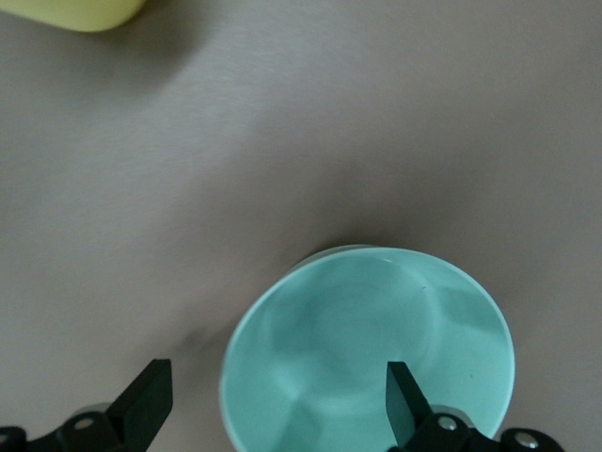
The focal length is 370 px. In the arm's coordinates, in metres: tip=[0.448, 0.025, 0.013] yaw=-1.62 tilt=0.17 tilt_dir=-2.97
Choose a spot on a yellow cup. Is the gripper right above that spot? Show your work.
Yellow cup: at (71, 14)
Going straight down, the gripper lands at: (282, 339)
Offset right in the image ≈ -0.072 m
Offset up in the image ≈ 0.147 m
Image right, in the arm's axes = (cos(yaw), sin(yaw)) = (cos(-1.62), sin(-1.62)) = (-0.049, -0.999)
Image up, in the arm's axes = (-sin(yaw), cos(yaw)) = (0.999, -0.049)
Move = offset right × image right + offset up × image up = -0.072 × (-0.049, -0.999) + 0.147 × (0.999, -0.049) = (0.150, 0.065) m
New position = tip + move = (0.448, 0.025) + (0.150, 0.065) = (0.598, 0.090) m
Distance to move = √(0.150² + 0.065²) = 0.163 m
Lined up (within 0.02 m)? 0.163 ≥ 0.02, so no
